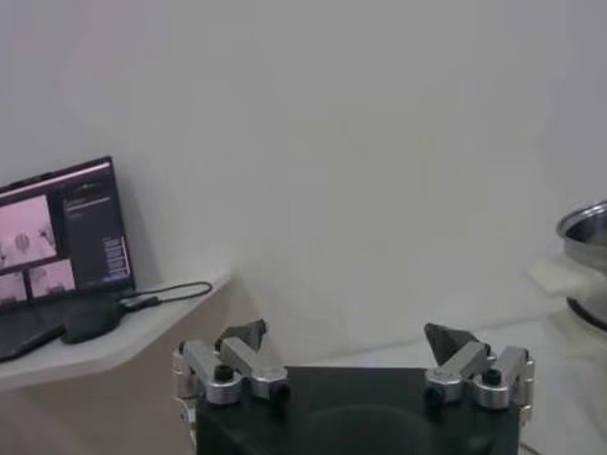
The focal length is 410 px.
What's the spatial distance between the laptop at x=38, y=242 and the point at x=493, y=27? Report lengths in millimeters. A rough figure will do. ~902 mm.
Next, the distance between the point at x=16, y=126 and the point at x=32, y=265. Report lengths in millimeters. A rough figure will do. ~274 mm.
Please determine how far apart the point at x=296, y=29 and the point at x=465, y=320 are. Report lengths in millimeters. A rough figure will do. ~581 mm.
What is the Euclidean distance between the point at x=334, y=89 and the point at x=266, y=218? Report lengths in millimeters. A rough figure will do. ~255 mm.
